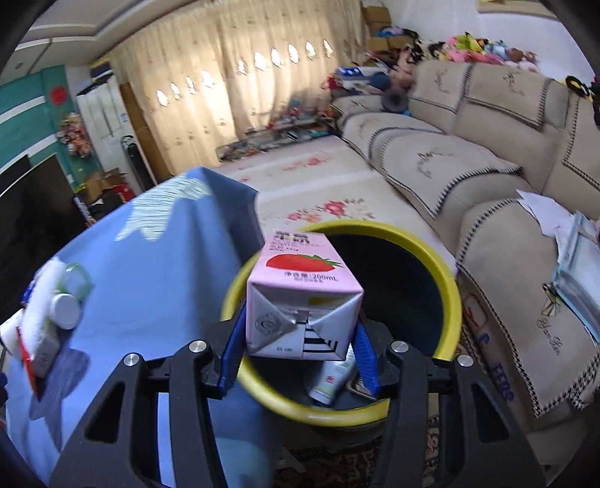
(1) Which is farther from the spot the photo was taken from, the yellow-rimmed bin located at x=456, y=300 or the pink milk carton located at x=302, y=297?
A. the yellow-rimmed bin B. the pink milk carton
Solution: A. the yellow-rimmed bin
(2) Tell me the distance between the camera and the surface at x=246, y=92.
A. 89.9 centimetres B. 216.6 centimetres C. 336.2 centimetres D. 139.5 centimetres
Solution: B. 216.6 centimetres
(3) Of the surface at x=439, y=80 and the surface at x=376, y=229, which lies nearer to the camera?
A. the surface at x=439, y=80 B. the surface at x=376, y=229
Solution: B. the surface at x=376, y=229
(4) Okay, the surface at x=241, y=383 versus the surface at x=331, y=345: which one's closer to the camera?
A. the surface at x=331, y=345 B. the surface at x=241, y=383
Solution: A. the surface at x=331, y=345
